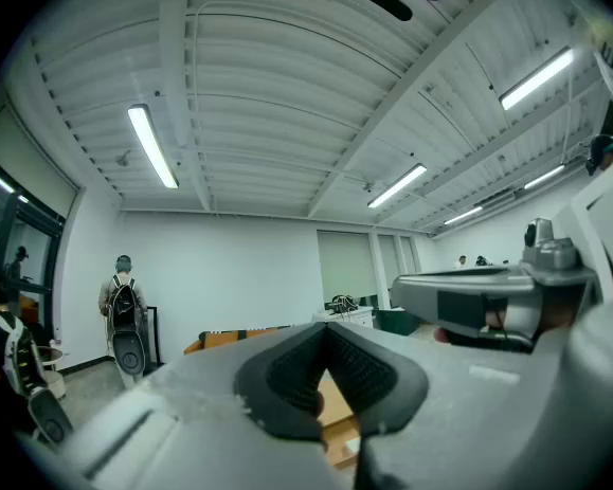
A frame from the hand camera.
Point column 328, row 183 or point column 384, row 113: which one is nearer the camera?
Answer:
point column 384, row 113
Point column 269, row 296 or point column 199, row 114: which one is nearer the camera?
Answer:
point column 199, row 114
Point column 350, row 189 or point column 299, row 157: which one is nearer the camera?
Answer:
point column 299, row 157
Estimate depth: point column 402, row 155. Measure in feet. No need to be exact.
Answer:
6
